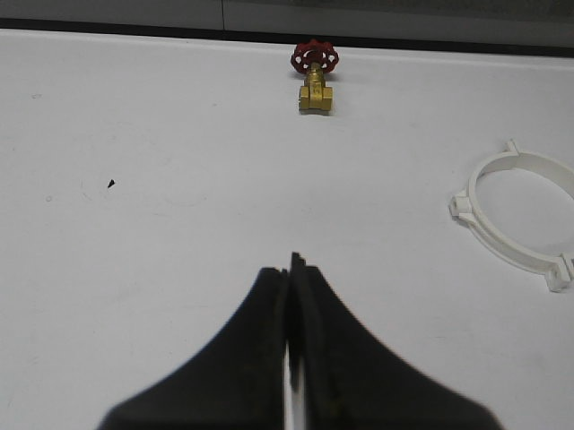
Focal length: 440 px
farther from lens, the surface at (456, 43) or the surface at (49, 365) = surface at (456, 43)
the surface at (165, 286) camera distance (millimetres) = 341
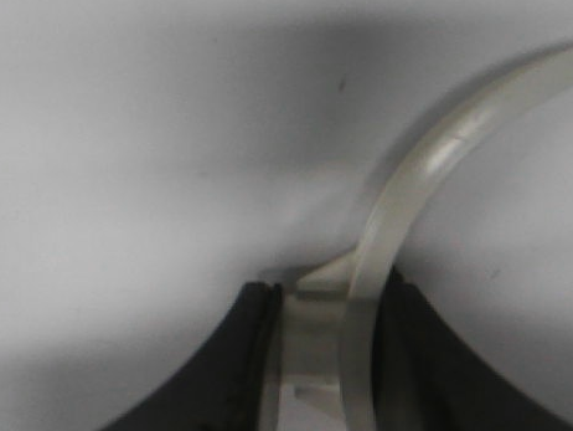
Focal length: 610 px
the surface at (309, 372) camera distance (millimetres) = 121
